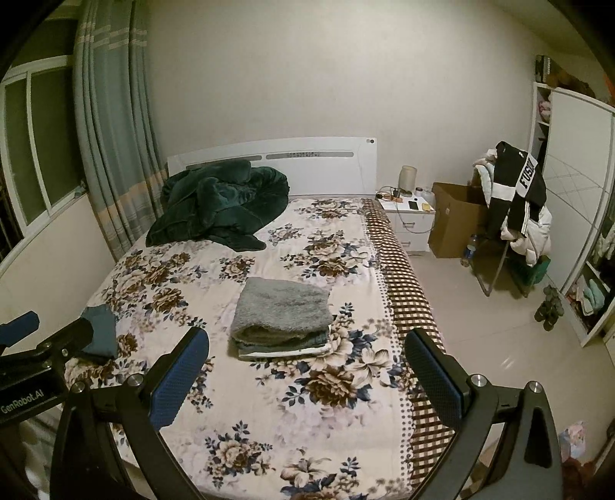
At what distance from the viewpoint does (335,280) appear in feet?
3.551

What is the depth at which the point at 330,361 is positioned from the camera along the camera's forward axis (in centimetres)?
76.2

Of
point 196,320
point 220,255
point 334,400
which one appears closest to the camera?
point 334,400

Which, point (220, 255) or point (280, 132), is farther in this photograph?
point (280, 132)

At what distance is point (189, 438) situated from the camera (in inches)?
20.13

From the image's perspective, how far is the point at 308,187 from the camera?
1967 mm

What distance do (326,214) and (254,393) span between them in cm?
125.7

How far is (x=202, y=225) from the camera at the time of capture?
1353 mm

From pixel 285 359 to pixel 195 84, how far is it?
209.8 centimetres

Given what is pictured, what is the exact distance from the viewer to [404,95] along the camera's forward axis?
149.8 cm

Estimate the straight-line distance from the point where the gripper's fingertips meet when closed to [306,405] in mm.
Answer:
658

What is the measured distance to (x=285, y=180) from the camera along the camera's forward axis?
187.7 centimetres

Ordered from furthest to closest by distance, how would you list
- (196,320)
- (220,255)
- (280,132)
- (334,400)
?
(280,132), (220,255), (196,320), (334,400)

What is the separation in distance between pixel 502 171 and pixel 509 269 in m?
1.173

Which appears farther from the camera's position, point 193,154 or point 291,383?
point 193,154

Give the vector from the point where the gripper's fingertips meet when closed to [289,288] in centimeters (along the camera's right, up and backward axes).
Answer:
(-7.6, -7.3, -75.4)

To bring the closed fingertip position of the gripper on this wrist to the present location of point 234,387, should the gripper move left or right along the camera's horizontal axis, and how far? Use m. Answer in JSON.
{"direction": "left", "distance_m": 0.251}

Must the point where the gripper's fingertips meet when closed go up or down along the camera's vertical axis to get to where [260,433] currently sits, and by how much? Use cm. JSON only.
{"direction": "down", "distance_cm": 48.0}

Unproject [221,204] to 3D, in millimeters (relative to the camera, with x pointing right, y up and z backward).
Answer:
(-547, 336, -1382)

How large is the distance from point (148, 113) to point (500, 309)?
3.490 m

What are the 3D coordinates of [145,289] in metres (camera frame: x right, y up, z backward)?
(-0.851, -0.156, -1.015)

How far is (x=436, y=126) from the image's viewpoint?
163.0 cm

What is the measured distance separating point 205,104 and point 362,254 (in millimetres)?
1733

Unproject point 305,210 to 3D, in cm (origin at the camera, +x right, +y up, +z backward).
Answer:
(-3.1, 34.4, -168.4)

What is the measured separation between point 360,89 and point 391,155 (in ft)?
2.079

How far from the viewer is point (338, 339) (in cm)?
83.2

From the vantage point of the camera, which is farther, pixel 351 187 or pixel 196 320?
pixel 351 187
